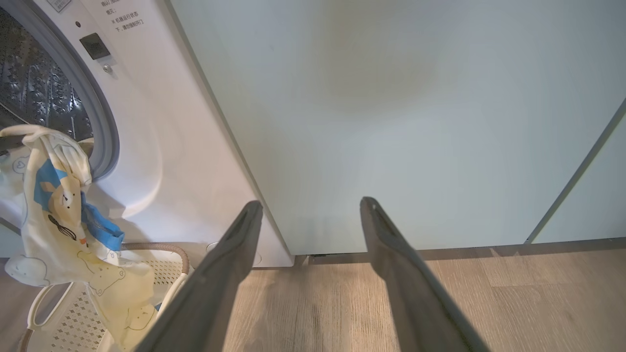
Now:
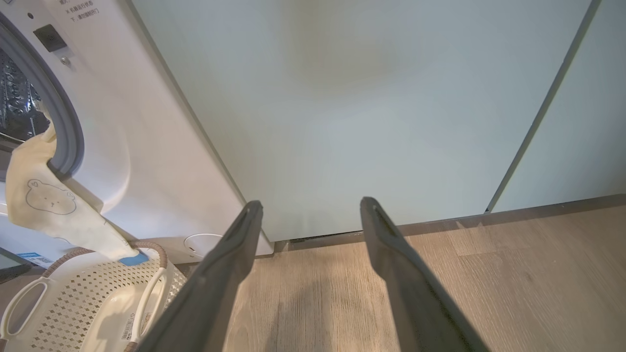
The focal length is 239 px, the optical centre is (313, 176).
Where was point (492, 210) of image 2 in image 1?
[533, 240]
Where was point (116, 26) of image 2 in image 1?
[158, 37]
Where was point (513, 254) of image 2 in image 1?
[553, 290]
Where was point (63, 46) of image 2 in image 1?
[107, 54]
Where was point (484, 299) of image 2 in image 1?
[519, 338]
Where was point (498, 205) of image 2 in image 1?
[541, 236]
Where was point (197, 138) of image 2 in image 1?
[229, 149]
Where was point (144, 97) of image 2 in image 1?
[180, 106]
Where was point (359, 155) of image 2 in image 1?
[393, 175]
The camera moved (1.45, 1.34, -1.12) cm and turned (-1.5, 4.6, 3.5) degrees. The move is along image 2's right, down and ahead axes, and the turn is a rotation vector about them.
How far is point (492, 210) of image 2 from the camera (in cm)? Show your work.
Same point in image 1: (533, 240)
Lens distortion: too large to triangulate
Depth by eye: about 43.7 cm
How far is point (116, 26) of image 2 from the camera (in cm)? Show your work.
Same point in image 1: (158, 37)
Lens distortion: too large to triangulate
Depth by eye: about 20.1 cm
